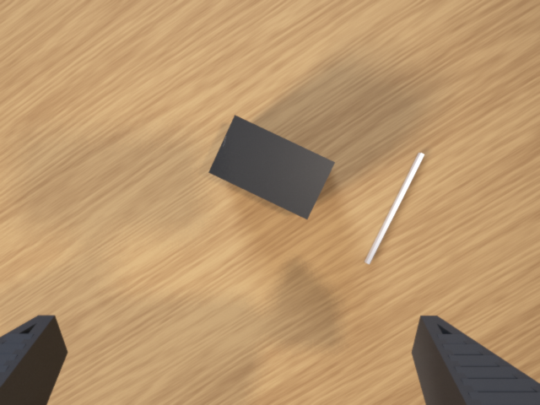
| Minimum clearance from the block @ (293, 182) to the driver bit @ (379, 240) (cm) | 5.0 centimeters |
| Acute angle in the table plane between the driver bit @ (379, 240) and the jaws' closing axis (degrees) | 65° |
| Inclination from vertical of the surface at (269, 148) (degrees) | 90° |
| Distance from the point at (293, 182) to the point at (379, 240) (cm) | 8.3 centimeters |
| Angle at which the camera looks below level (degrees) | 84° |
